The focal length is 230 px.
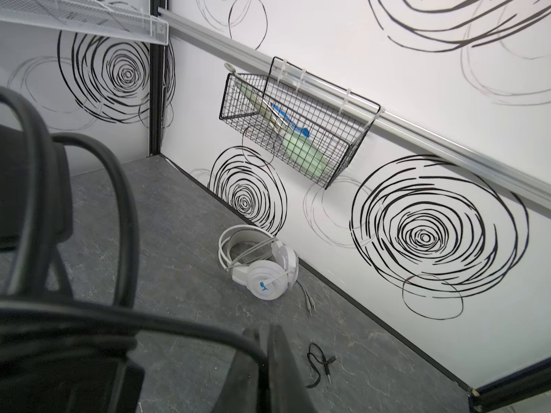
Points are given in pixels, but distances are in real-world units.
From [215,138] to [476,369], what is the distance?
90.7 centimetres

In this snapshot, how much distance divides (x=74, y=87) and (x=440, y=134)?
2.884 feet

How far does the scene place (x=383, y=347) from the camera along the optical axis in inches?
22.57

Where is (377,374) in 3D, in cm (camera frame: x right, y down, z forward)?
(21.9, 34.2, 51.9)

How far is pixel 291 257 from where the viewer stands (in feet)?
1.808

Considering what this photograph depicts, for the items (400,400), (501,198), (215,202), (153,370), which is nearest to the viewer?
(153,370)

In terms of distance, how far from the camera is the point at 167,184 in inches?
29.29

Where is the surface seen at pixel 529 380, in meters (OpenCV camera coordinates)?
(0.520, 0.334, 0.511)

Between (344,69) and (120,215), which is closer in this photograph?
(120,215)

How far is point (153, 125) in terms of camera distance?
2.730ft

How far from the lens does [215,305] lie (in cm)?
50.2

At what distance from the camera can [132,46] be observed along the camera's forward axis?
66.0 cm

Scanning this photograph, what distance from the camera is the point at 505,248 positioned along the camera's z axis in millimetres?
476

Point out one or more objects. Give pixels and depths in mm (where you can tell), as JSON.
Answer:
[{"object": "white headphones", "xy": [268, 279], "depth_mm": 503}, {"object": "short loose black cord", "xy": [319, 360]}, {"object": "black cable", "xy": [171, 324]}]

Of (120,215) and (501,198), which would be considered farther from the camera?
(501,198)

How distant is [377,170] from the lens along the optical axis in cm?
54.4

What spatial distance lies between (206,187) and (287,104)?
430 mm

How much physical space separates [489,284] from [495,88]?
0.360 meters
